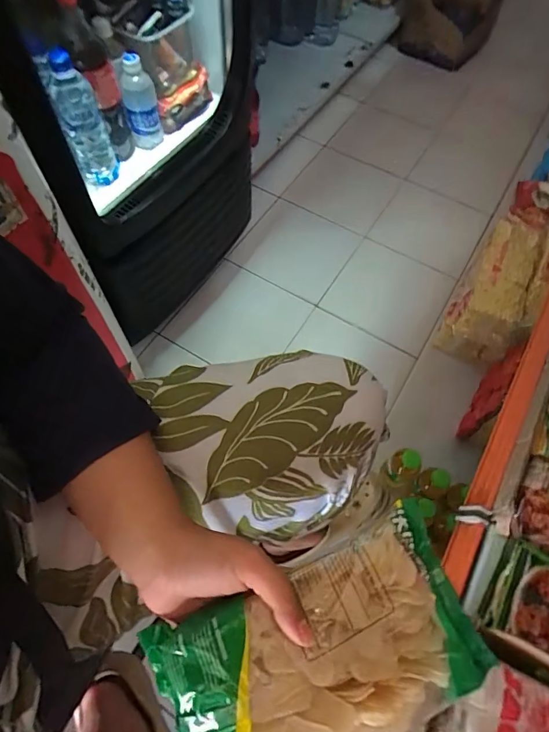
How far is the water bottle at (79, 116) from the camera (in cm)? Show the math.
Endpoints: (53, 48), (106, 186)
Real size ≈ 26.1 cm
Size in the image = √((106 - 53)² + (186 - 48)²) = 148 px
Focal length ≈ 430 px
Depth = focal length · real size / size in the image = 430 · 26.1 / 148 = 75.8 cm
